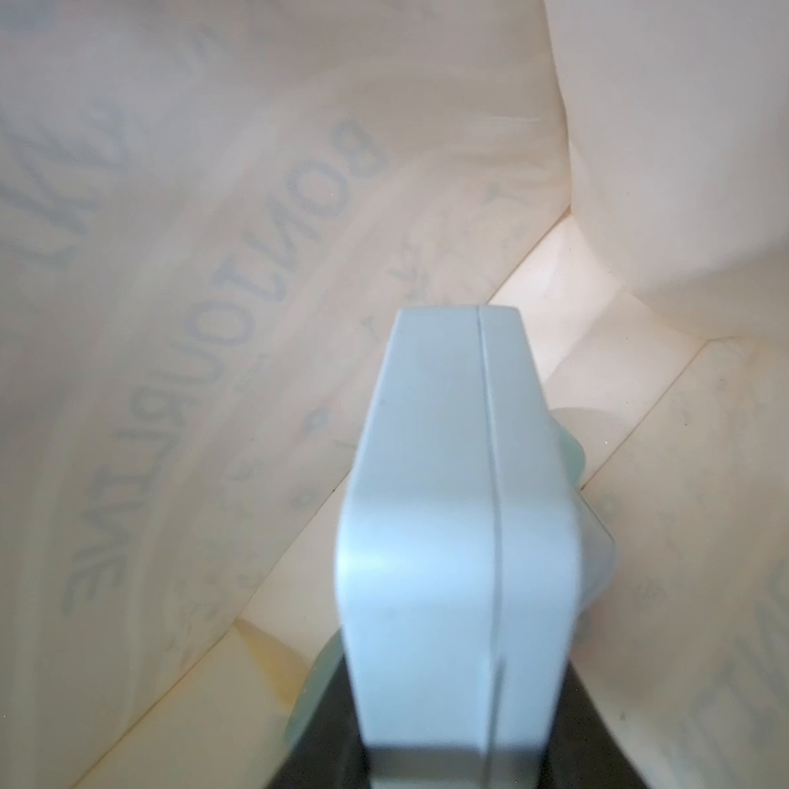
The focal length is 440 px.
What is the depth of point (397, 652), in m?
0.060
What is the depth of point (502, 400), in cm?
7.7
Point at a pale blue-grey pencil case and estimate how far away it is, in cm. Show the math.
Pixel: (454, 511)
Edge pixels: (336, 547), (583, 547)
Size in the image = 583 − 336 = 247 px
True size ≈ 3.1 cm
Distance from the camera = focal length × true size ÷ size in the image = 440 × 3.1 ÷ 247 = 5.5 cm
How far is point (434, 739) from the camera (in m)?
0.068
